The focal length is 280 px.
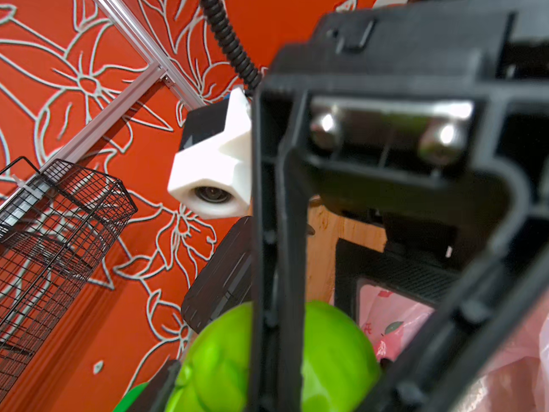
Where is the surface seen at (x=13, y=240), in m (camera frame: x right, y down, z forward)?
(-0.410, 0.051, 0.453)

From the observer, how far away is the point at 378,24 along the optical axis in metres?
0.067

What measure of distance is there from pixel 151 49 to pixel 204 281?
530 millimetres

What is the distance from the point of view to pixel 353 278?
128 millimetres

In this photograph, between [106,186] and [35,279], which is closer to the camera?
[35,279]

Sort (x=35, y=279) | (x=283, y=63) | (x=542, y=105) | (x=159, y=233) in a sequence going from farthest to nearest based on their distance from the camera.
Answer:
1. (x=159, y=233)
2. (x=35, y=279)
3. (x=283, y=63)
4. (x=542, y=105)

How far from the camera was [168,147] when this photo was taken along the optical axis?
2.332 ft

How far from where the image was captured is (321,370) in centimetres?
6.9

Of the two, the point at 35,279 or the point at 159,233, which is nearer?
the point at 35,279

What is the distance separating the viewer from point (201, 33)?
649 mm

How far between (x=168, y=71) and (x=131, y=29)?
107mm

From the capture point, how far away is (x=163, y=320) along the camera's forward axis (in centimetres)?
61.9

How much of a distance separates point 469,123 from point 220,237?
30.01 inches

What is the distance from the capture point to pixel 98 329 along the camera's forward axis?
526 mm

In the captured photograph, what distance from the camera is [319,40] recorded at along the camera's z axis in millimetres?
72

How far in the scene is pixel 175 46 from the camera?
2.268 ft

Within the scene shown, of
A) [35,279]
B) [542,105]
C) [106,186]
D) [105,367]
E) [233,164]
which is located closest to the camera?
[542,105]

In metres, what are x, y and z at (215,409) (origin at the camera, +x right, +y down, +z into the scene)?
(-0.013, 0.044, 0.066)

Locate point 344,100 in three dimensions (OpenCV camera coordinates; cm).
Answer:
(1.4, -2.0, 5.7)

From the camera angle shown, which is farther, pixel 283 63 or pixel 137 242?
pixel 137 242

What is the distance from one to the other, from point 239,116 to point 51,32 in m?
0.652

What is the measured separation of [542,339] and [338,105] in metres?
0.268

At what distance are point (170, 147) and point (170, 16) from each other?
0.270 m
